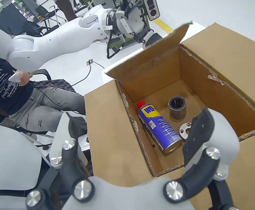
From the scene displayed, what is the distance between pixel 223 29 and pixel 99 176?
0.497 m

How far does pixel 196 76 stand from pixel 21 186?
24.51 inches

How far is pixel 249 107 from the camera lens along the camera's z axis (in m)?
0.206

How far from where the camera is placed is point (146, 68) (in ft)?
1.301

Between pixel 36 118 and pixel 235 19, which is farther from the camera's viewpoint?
pixel 235 19

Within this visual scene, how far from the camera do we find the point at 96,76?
66.76 inches

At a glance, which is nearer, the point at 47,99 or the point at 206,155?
the point at 206,155

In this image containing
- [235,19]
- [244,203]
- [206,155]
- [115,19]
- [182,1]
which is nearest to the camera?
[206,155]

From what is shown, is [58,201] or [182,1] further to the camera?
[182,1]

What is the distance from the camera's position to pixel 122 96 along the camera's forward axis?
0.357 m

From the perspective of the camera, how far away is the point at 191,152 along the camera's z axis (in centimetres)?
8.0

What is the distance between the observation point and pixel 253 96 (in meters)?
0.206

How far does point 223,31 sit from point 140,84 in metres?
0.288

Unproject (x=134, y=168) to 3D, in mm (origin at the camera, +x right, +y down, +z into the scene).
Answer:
(12, 126, 237)

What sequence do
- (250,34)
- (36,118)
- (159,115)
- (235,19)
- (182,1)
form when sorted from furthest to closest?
1. (182,1)
2. (235,19)
3. (250,34)
4. (36,118)
5. (159,115)

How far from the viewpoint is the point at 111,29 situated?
0.344 m

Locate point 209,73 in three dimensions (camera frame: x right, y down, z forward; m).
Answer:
(0.201, -0.077, 0.285)

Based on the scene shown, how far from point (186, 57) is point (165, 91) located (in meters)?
0.155

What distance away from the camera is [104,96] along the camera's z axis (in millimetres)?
379

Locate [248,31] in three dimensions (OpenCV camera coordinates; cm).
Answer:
(140.5, -87.2, 124.7)

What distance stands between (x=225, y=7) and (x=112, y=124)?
2.444 meters

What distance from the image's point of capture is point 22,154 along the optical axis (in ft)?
1.221

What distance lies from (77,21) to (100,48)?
1.900 metres
